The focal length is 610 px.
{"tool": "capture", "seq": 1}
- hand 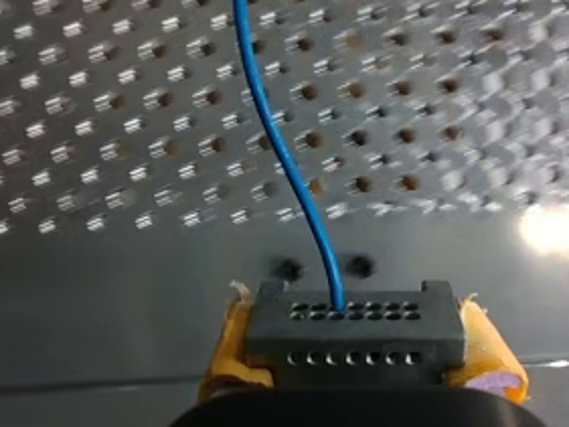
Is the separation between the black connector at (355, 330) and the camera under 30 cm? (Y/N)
Y.
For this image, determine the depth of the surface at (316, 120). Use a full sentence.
The surface at (316, 120) is at a depth of 25.6 cm.
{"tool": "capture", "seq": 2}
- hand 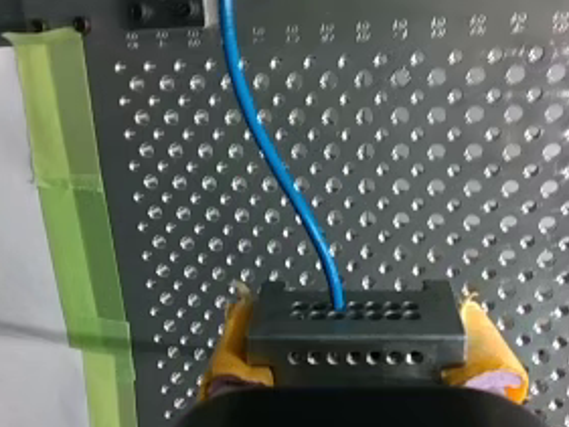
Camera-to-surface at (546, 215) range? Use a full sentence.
The surface at (546, 215) has a depth from the camera of 31.9 cm.
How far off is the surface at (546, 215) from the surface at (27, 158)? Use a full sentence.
The distance of the surface at (27, 158) from the surface at (546, 215) is about 32.9 cm.
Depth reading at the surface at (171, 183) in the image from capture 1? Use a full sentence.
The surface at (171, 183) in the image from capture 1 is at a depth of 26.1 cm.
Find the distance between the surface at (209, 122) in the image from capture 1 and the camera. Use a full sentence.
The surface at (209, 122) in the image from capture 1 is at a depth of 25.9 cm.
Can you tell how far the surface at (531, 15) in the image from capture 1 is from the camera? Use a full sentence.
The camera sees the surface at (531, 15) in the image from capture 1 at a depth of 24.8 cm.
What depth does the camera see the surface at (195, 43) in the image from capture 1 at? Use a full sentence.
Measured from the camera, the surface at (195, 43) in the image from capture 1 is 25.9 cm away.
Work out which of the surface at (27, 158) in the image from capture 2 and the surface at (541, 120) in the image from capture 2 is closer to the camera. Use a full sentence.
Looking at the surface at (27, 158) in the image from capture 2 and the surface at (541, 120) in the image from capture 2, what sits nearer the lens is the surface at (541, 120) in the image from capture 2.
